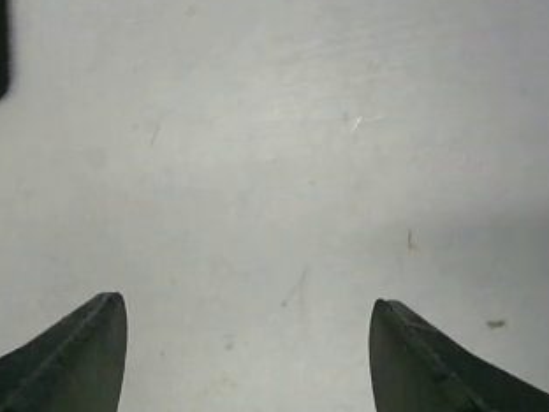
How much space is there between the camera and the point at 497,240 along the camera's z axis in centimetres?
29.0

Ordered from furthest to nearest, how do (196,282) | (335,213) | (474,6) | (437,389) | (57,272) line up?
(57,272), (196,282), (335,213), (474,6), (437,389)

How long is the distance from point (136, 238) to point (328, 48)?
130mm

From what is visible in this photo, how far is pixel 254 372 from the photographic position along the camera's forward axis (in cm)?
33.0

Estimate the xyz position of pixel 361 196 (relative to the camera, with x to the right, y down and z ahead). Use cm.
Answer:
(3.8, -0.4, 30.5)

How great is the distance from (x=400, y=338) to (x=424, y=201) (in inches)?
7.30

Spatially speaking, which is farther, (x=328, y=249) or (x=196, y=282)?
(x=196, y=282)

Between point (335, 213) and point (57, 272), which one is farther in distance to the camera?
point (57, 272)

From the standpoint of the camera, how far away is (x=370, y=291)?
1.013 feet

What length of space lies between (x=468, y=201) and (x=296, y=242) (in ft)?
0.255

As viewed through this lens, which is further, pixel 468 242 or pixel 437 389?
pixel 468 242

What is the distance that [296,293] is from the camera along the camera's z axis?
1.047ft

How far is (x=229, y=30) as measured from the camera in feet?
1.030

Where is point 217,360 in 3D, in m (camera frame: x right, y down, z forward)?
(-0.028, 0.075, 0.335)

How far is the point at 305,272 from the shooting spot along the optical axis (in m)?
0.316

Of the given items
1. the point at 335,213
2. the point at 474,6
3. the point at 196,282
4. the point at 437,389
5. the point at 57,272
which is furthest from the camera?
the point at 57,272

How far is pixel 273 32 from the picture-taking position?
30.8 cm

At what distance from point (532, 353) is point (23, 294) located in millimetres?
253

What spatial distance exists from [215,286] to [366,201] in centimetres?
8.4

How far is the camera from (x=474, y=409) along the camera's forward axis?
86 millimetres

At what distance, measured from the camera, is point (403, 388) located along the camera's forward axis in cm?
11.5

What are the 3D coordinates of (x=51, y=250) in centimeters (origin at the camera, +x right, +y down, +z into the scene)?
(-11.5, 2.3, 35.6)

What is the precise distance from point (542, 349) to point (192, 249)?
0.162 m
